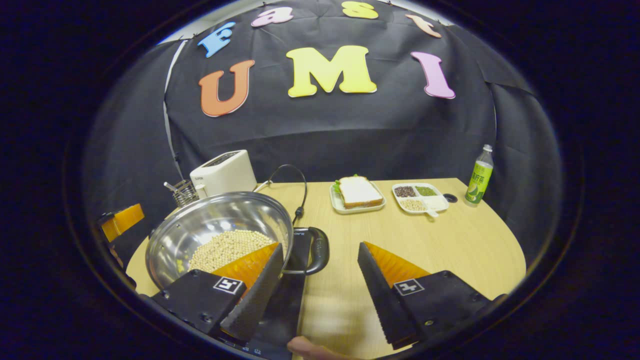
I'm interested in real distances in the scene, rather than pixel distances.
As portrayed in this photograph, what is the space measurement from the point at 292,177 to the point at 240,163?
27.8cm

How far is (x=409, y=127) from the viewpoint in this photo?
0.572m

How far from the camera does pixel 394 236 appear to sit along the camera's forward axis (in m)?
0.317

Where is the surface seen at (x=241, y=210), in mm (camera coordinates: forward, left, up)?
(290, 158, -60)

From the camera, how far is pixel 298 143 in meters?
0.640

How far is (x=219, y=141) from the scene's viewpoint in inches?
23.42

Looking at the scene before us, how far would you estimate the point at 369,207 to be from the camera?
397 mm

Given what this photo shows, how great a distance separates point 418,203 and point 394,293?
0.406 metres

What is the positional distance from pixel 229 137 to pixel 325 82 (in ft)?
1.593

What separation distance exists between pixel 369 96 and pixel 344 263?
0.651m

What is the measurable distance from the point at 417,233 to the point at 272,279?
13.30 inches

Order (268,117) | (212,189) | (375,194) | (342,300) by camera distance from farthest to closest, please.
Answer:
(268,117) → (375,194) → (212,189) → (342,300)

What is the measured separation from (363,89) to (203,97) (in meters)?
0.706

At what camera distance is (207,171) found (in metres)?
0.335

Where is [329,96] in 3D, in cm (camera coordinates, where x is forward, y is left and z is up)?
(55.6, -3.3, 39.5)

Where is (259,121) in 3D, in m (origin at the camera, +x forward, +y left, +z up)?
(0.592, 0.256, 0.294)

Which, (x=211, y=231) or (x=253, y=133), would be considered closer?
(x=211, y=231)

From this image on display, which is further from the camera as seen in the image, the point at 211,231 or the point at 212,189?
the point at 212,189

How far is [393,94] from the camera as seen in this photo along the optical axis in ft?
1.707

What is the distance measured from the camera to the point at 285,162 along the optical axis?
2.219 feet

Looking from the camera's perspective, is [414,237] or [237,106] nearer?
[414,237]

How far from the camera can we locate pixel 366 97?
54.4 centimetres

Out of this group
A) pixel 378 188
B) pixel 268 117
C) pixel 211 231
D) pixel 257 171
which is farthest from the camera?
pixel 257 171
